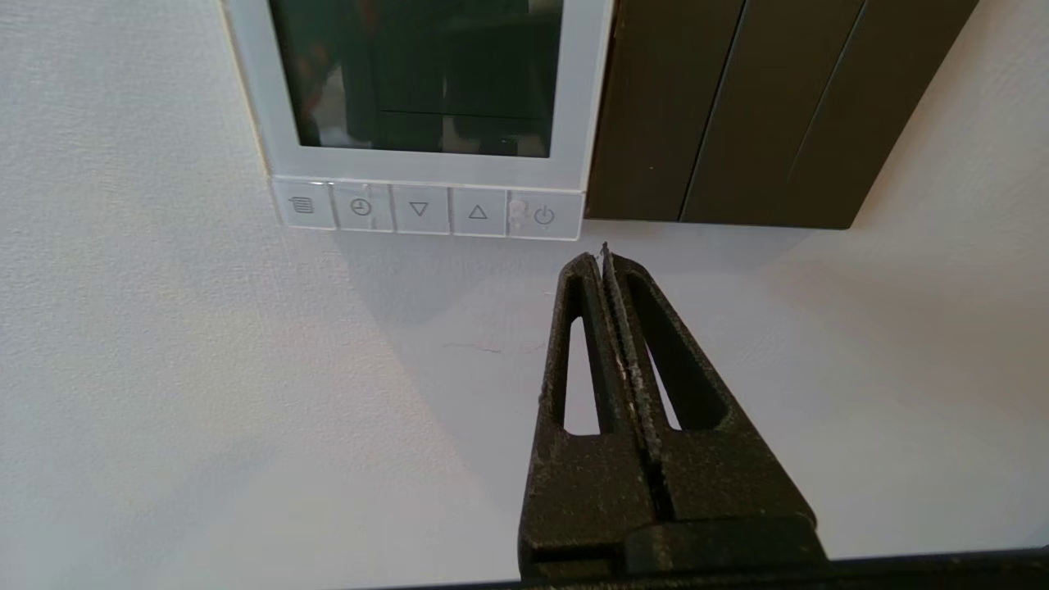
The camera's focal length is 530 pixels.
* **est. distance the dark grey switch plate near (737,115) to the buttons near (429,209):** 9 cm
